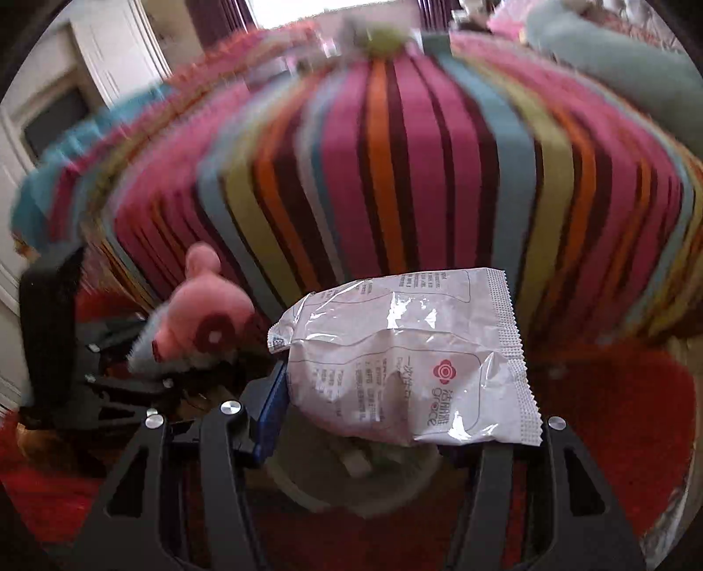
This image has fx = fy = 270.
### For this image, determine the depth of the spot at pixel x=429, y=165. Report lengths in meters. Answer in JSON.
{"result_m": 0.178}

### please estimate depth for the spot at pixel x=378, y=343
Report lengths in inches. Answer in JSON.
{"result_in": 3.6}

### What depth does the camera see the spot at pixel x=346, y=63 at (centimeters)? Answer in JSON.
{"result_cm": 33.9}

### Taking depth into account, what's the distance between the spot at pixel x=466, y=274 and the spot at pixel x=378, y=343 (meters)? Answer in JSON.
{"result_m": 0.048}

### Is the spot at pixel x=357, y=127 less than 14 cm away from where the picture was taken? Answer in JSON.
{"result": false}

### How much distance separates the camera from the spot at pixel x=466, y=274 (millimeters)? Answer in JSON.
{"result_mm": 106}

